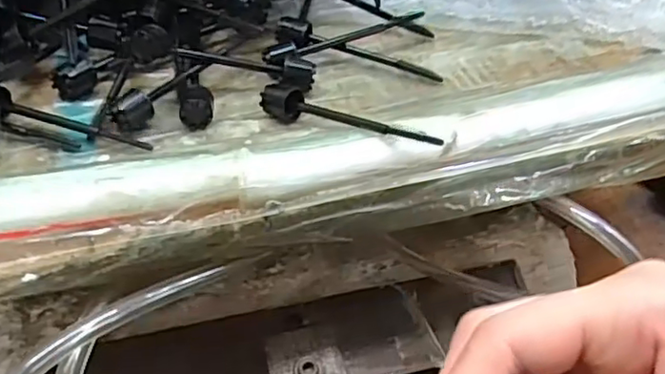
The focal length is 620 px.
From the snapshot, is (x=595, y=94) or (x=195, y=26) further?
(x=195, y=26)

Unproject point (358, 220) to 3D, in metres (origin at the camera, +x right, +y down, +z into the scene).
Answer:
(0.011, 0.014, 0.255)

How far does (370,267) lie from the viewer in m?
0.342

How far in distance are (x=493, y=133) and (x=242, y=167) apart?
108 mm

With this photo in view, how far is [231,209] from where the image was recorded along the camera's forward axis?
0.236 metres

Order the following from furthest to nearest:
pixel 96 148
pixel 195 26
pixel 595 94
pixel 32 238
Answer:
1. pixel 195 26
2. pixel 595 94
3. pixel 96 148
4. pixel 32 238

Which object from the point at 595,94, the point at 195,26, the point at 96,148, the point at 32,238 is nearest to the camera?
the point at 32,238

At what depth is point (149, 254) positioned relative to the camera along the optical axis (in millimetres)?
229

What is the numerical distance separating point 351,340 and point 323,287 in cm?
3.9

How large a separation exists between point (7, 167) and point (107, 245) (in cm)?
6.5

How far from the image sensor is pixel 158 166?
231 mm

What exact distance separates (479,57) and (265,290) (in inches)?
6.57

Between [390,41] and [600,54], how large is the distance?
0.371 ft

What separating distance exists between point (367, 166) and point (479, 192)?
5.2cm

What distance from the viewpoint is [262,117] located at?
0.925 ft

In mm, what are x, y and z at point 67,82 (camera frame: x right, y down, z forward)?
(-117, -46, 275)

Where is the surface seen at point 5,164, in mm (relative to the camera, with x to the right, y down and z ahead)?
(-133, -9, 253)

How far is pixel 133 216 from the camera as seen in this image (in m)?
0.226

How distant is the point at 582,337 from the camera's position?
0.153 m

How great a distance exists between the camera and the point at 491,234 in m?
0.362

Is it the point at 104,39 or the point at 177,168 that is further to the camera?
the point at 104,39

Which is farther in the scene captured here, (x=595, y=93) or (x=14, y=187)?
(x=595, y=93)

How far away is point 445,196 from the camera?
260 millimetres
